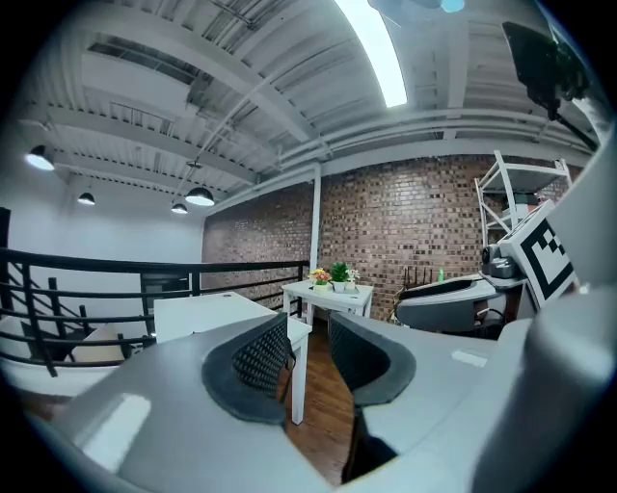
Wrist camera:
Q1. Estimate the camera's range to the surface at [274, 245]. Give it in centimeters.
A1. 284.9 centimeters.

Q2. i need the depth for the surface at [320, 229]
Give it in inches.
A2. 89.0 inches.

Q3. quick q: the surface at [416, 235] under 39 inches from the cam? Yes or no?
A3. No.

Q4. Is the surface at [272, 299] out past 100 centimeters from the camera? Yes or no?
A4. Yes.

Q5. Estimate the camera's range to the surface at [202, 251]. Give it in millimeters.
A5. 5405 millimeters.

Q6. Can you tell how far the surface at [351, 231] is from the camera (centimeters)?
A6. 197.5 centimeters.

